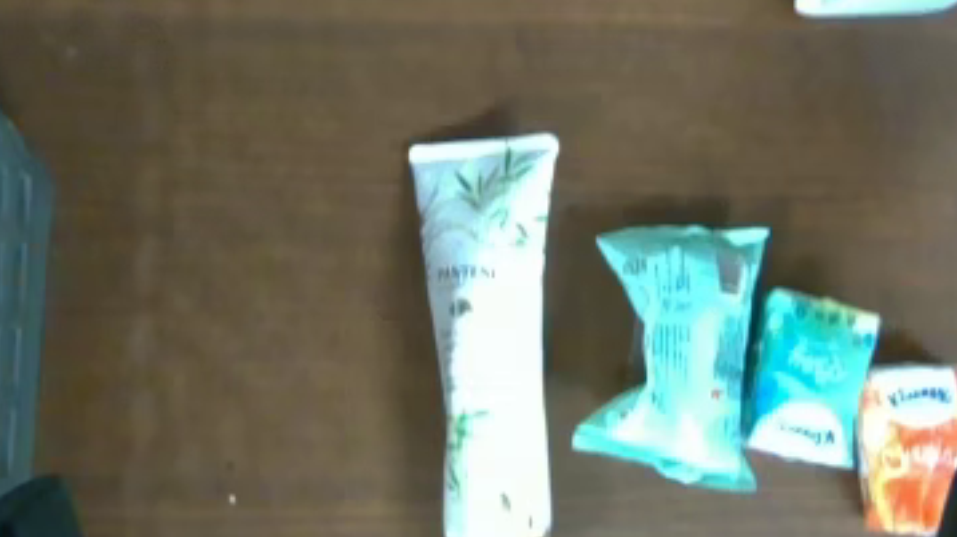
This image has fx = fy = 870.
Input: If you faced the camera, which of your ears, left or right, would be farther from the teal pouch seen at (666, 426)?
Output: right
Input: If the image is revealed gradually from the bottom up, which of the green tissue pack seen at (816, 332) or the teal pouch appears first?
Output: the teal pouch
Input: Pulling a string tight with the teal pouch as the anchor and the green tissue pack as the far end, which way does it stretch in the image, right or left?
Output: right
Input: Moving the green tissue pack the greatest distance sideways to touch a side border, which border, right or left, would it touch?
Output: left
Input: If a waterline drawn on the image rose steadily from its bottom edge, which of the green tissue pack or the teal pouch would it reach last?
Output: the green tissue pack
